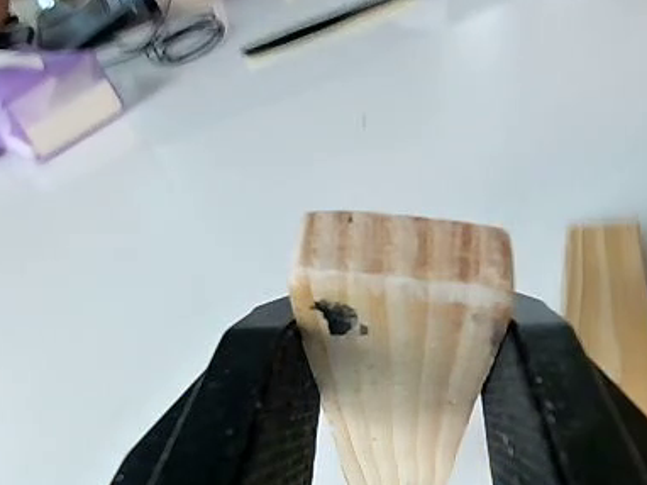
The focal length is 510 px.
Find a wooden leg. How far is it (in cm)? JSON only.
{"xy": [403, 301], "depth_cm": 7.2}
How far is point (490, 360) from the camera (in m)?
0.081
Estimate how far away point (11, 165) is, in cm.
47.1
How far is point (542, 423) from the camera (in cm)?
6.1
